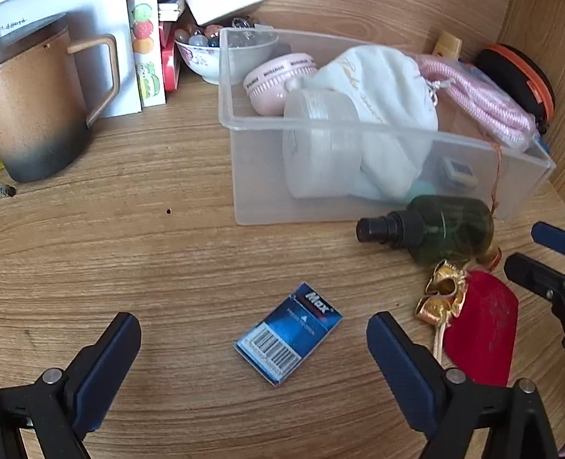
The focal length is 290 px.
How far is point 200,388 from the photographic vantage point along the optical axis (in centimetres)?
11.0

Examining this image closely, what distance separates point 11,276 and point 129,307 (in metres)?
0.09

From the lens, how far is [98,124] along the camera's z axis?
0.21 meters

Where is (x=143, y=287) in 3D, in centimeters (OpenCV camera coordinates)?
(-7.2, 3.0, 13.5)

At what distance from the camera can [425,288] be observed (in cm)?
15.9

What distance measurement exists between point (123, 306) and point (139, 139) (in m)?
0.14

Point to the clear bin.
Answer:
(349, 213)

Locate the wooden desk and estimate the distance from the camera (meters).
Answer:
(179, 260), 0.148 meters

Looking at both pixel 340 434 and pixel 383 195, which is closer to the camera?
pixel 340 434

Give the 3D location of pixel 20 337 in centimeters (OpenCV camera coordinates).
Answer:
(-14.0, 5.9, 10.0)

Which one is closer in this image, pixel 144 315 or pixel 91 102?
pixel 144 315

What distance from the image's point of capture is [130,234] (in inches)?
5.99

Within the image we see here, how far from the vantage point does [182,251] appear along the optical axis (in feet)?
0.50

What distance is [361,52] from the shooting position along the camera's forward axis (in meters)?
0.17

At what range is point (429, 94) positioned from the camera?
172 millimetres

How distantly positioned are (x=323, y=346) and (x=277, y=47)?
235mm

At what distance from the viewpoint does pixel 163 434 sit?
0.307 feet

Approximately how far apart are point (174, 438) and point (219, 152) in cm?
18.5

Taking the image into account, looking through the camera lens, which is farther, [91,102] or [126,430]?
[91,102]
